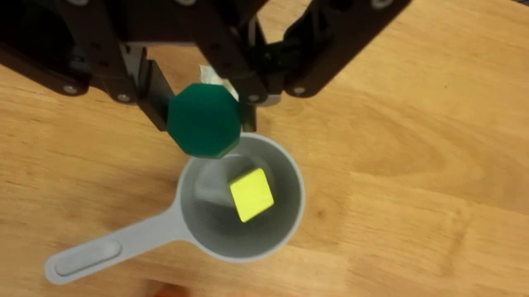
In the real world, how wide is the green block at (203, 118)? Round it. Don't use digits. four centimetres
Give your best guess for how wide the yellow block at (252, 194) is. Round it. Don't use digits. three centimetres
